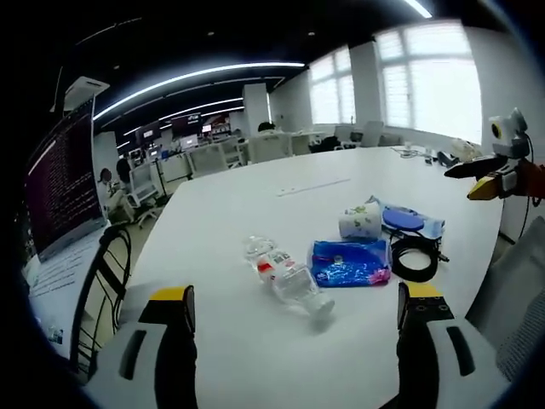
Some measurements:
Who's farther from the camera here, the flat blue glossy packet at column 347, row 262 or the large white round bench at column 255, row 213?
the large white round bench
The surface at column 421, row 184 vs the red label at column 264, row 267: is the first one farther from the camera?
yes
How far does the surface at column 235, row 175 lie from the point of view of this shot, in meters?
0.911 meters
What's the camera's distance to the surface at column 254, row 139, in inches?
75.3 inches
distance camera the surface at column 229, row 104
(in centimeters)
533.1 centimeters
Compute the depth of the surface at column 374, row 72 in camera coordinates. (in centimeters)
212.5 centimeters
